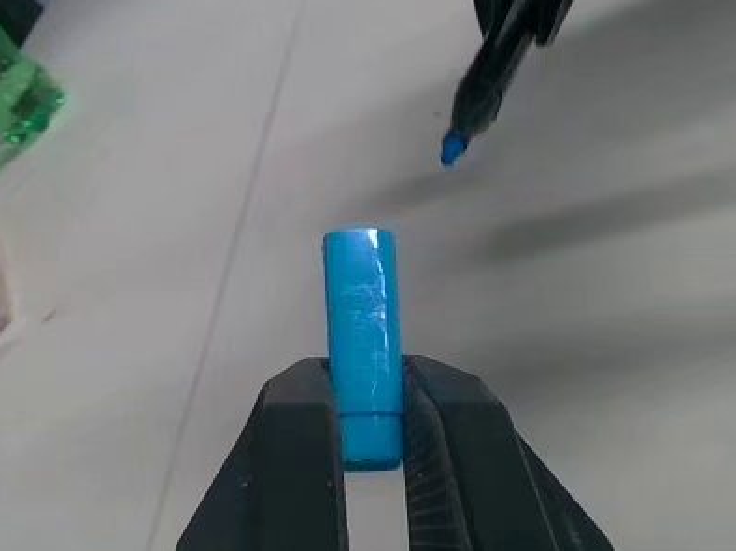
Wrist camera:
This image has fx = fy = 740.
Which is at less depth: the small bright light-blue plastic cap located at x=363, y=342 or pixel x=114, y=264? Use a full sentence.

Looking at the small bright light-blue plastic cap located at x=363, y=342 and pixel x=114, y=264, what sits nearer the lens is the small bright light-blue plastic cap located at x=363, y=342.

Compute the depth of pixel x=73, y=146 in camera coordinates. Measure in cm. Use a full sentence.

From the viewpoint of this photo, pixel x=73, y=146 is 50.3 cm away.

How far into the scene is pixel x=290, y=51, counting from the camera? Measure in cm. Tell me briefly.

The distance between the lens and pixel x=290, y=51 is 39.9 cm.

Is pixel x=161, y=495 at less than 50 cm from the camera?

yes

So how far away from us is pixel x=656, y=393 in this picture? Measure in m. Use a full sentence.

The estimated depth of pixel x=656, y=393 from the camera is 0.178 m.

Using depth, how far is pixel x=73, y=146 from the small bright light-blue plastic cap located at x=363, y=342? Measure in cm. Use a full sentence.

The estimated distance from the small bright light-blue plastic cap located at x=363, y=342 to pixel x=73, y=146 is 46.4 cm.

